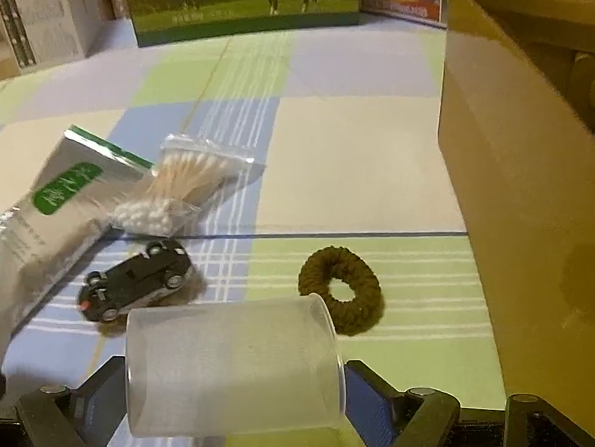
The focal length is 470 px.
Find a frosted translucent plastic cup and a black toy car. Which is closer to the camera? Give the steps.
Frosted translucent plastic cup: at (232, 367), depth ≈ 13.6 cm
Black toy car: at (138, 280), depth ≈ 25.1 cm
Comparison: 13.6 < 25.1
Closer to the camera: frosted translucent plastic cup
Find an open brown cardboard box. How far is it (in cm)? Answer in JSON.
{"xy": [573, 197], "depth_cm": 12.5}
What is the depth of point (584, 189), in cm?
11.6
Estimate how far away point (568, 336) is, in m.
0.13
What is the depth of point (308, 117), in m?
0.38
